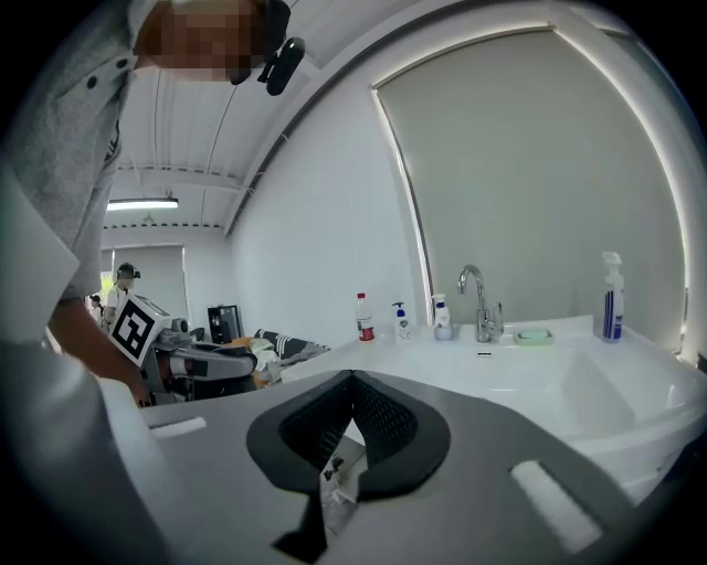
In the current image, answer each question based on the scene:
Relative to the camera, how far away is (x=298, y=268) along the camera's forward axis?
1266 millimetres

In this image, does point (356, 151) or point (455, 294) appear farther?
point (356, 151)

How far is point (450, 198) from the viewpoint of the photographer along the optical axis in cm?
68.9

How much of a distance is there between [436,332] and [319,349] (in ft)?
2.545

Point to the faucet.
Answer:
(478, 301)

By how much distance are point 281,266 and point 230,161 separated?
1.737 metres

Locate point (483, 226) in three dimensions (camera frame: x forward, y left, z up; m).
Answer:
(0.611, -0.574, 0.258)

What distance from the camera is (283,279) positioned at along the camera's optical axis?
57.23 inches

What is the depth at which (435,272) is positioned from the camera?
0.780m

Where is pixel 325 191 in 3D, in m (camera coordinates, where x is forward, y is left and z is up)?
(1.012, 0.189, 0.618)

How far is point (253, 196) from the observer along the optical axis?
6.673 ft

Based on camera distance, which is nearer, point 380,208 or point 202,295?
point 380,208

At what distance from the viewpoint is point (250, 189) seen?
2012mm

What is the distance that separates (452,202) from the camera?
0.686 metres

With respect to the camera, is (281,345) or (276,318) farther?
(276,318)

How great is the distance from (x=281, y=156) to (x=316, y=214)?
110.3cm

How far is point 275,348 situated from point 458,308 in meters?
1.563

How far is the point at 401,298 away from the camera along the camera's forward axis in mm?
727
